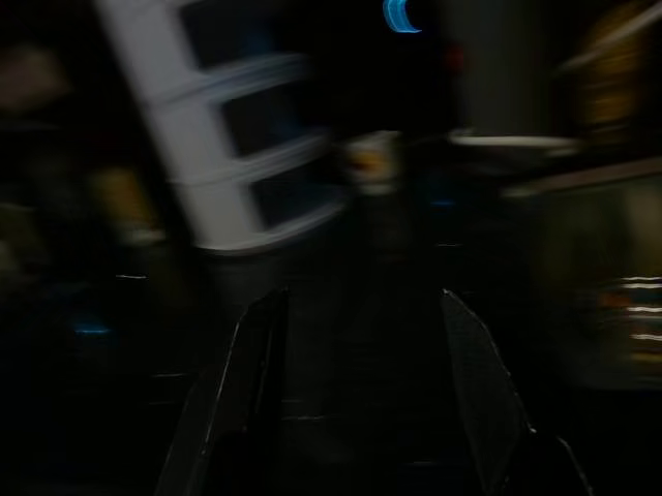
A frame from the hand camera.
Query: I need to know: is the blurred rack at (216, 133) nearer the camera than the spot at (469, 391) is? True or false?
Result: False.
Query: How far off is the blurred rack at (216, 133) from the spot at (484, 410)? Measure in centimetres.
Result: About 47.1cm.
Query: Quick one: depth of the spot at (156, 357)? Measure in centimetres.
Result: Its depth is about 34.1cm.
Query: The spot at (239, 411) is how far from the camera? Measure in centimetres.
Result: It's about 6.5cm away.
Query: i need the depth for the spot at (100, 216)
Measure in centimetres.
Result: About 80.1cm from the camera.
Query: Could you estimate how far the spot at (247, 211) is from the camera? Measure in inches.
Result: 20.7in, roughly.
